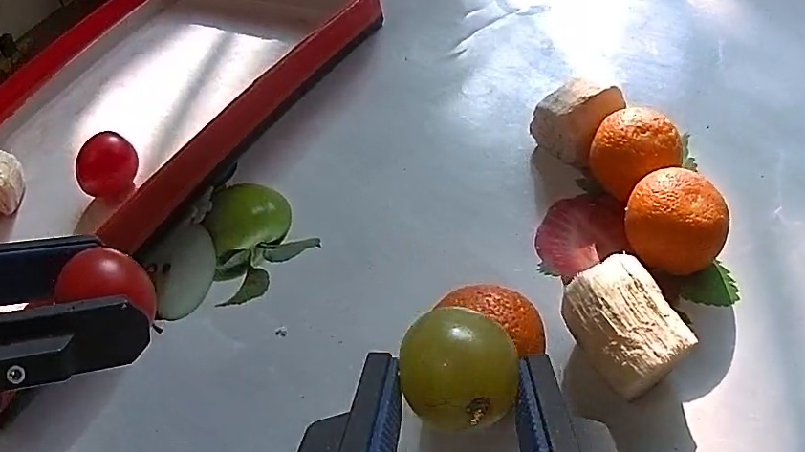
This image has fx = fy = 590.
(1) How wide is the green grape seen at x=456, y=353, for grasping purposes (centimetres)? Reply in plain English.
Solution: I'd put it at 2.4 centimetres.
(2) Tell me the width of the banana chunk seen at x=631, y=335 in the real world. I need it in centimetres. Reply in plain English.
Solution: 2.8 centimetres wide.
(3) Looking at this photo, what's the depth of the banana chunk seen at x=631, y=335 (centimetres)? Reply in plain English.
Solution: 15.3 centimetres.
(4) What distance is the red-rimmed tray from the camera at (centimetres)? Reply in plain English.
Solution: That's 32.5 centimetres.
(5) Guess how far the green grape seen at x=456, y=353 is from the lens. I need it in centimetres. Reply in plain English.
Solution: It's about 11.4 centimetres away.
